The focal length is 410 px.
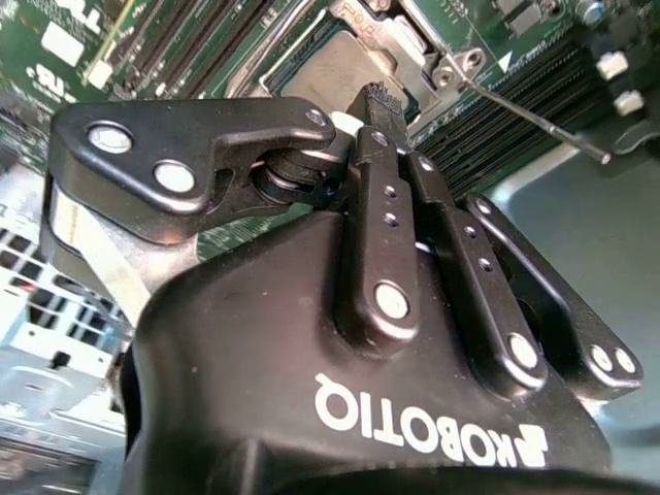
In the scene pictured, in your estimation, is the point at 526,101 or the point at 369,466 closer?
the point at 369,466

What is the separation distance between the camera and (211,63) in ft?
0.546

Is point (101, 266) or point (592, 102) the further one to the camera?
point (592, 102)

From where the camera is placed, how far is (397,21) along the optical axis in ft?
0.496

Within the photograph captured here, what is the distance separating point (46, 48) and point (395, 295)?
0.184 metres

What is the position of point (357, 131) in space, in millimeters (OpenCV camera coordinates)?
(7, -30, 108)

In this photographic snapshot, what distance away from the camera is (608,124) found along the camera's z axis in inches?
7.16

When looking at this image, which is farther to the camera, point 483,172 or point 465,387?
point 483,172

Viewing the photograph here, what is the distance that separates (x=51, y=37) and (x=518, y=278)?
19.2 centimetres

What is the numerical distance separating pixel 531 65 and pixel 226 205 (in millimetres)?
144

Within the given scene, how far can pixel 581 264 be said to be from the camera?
0.539 ft

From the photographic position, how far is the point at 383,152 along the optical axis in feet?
0.330

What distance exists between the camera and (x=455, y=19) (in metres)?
0.157

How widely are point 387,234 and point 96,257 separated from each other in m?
0.051

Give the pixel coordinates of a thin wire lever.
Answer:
(536,123)

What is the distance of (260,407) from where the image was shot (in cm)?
4.8

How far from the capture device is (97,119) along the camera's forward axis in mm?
67

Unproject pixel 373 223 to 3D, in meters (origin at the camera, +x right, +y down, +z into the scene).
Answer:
(0.008, -0.004, 0.075)
